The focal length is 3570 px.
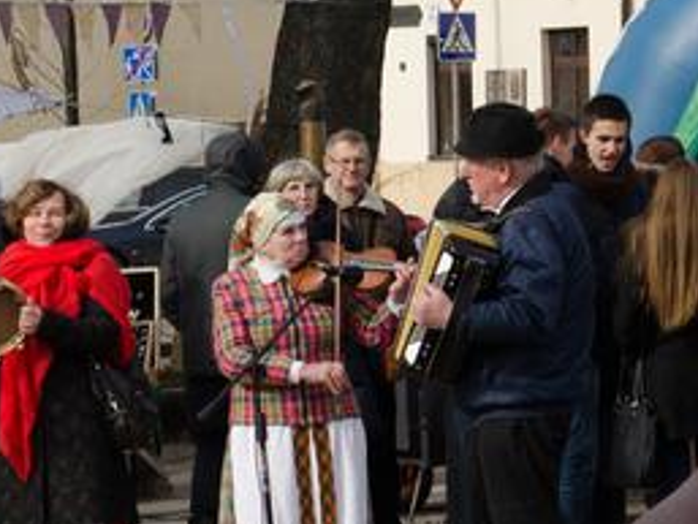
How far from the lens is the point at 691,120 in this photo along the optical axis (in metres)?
18.8

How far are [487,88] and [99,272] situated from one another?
4611cm

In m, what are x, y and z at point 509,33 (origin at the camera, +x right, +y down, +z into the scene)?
(2.56, -3.65, 57.47)

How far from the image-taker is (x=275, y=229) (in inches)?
471

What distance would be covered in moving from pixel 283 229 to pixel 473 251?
825 mm

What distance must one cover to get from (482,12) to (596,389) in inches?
1747

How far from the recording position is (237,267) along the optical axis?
12.1 metres

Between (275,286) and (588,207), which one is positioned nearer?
(275,286)

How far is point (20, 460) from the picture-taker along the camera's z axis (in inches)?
475

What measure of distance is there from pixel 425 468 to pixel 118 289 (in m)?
5.17

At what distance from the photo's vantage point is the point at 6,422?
476 inches

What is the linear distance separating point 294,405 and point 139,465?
25.6ft

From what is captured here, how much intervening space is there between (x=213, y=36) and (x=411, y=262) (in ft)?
155

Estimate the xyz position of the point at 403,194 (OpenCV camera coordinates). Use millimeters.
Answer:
(847, -1059, 55927)

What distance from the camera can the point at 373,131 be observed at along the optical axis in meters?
21.1

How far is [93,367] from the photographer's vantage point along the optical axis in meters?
12.3

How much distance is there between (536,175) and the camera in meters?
12.7

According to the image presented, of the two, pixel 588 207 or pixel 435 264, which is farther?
pixel 588 207

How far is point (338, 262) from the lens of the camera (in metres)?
12.0

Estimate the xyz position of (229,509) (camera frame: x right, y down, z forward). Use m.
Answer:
(-0.40, 0.83, 11.91)
